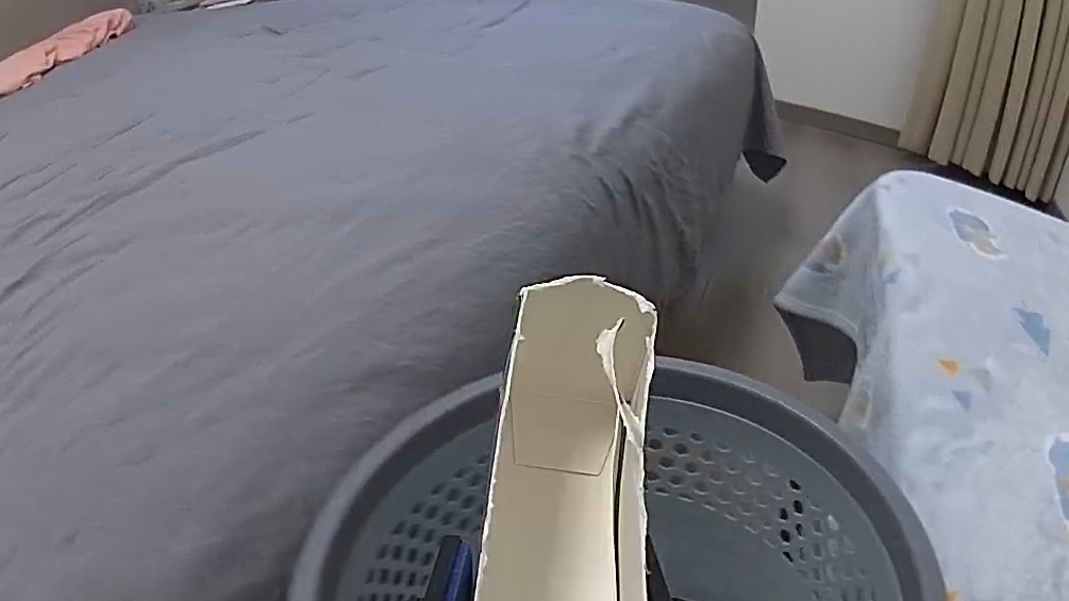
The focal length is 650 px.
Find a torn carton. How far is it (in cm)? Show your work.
Position in the image: (568, 518)
Endpoints: (480, 546), (645, 550)
Apparent span = √((645 - 480)² + (550 - 546)²) = 165 px
Real span ≈ 2.5 cm
Distance = focal length · real span / apparent span = 650 · 2.5 / 165 = 9.8 cm
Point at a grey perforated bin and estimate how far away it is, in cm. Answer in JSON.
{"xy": [897, 530], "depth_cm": 24.6}
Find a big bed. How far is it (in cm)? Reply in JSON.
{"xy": [249, 233], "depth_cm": 41.4}
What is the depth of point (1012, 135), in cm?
145.9
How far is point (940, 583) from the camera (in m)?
0.223
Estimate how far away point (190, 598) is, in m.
0.236
